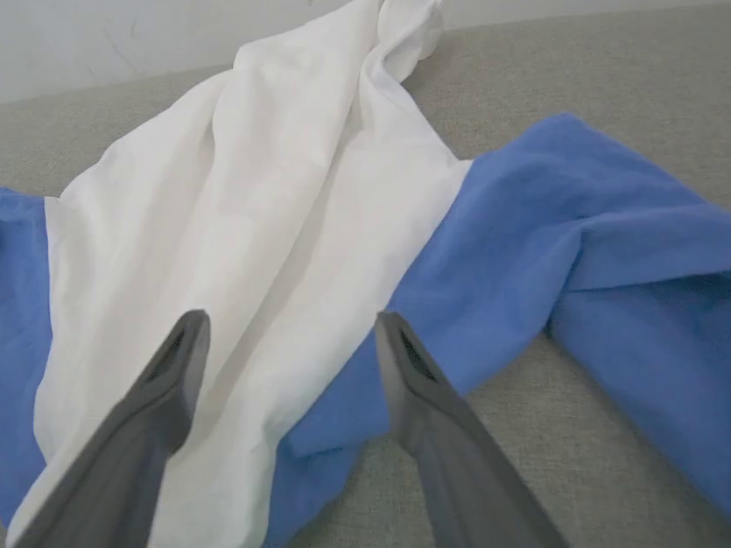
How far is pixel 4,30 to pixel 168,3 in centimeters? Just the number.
24.5
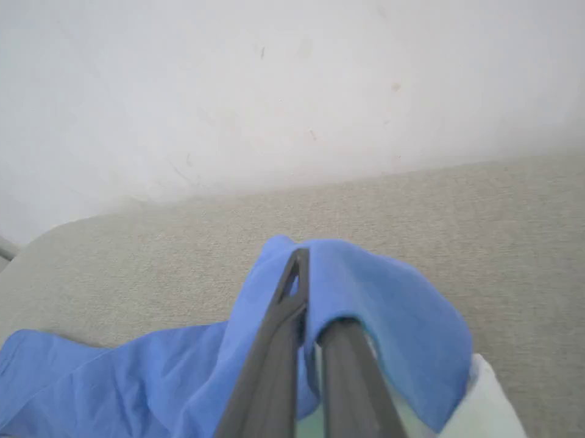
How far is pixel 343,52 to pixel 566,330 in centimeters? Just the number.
34.4
